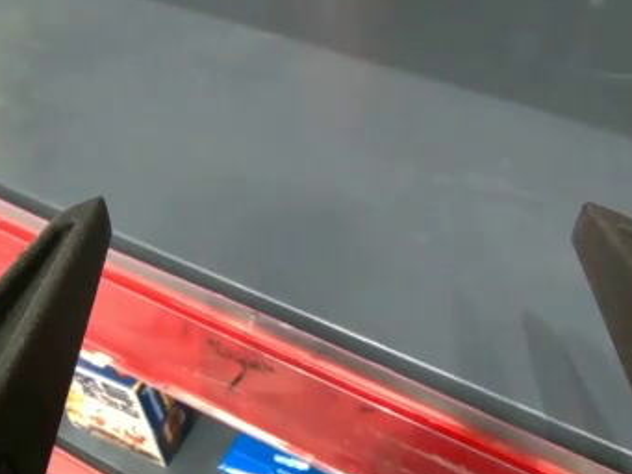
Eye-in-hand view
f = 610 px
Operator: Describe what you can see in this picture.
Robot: Two dark gripper fingers reach in from the sides over an empty grey shelf with a red front edge, and a couple of packages sit on a lower level beneath it.
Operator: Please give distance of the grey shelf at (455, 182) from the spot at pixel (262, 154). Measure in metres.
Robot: 0.079 m
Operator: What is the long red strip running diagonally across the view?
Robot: It is the front edge strip of the grey shelf.
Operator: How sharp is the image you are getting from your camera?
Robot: The image is rather soft and blurry, with little fine detail.
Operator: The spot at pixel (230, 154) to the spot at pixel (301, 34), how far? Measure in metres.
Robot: 0.094 m
